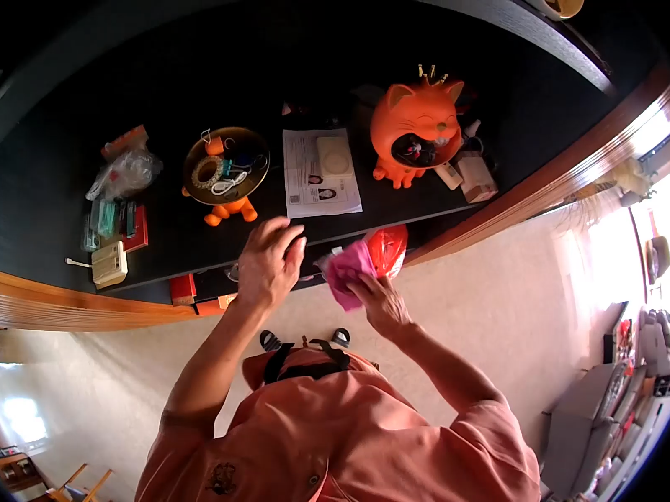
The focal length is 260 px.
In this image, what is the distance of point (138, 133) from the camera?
41.7 centimetres

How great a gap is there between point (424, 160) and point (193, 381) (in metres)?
0.531

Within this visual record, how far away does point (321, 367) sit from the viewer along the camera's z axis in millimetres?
410

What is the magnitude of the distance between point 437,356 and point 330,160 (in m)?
0.433

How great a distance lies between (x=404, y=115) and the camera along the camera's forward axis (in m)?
0.346

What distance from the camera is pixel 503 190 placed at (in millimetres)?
506

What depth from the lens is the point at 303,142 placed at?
532 millimetres

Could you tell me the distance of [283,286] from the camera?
1.148 ft

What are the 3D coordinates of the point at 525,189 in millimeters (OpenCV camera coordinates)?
(444, -136, 460)

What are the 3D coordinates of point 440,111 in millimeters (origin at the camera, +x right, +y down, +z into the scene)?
(172, -219, 339)

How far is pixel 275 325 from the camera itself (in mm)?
1367

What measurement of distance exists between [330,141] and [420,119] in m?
0.219

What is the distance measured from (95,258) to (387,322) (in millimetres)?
647

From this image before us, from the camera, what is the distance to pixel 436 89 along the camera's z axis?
0.325 m

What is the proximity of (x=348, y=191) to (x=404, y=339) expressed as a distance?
1.022 feet

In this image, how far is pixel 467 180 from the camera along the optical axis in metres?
0.527

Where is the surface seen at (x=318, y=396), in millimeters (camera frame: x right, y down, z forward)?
(-20, 212, 333)
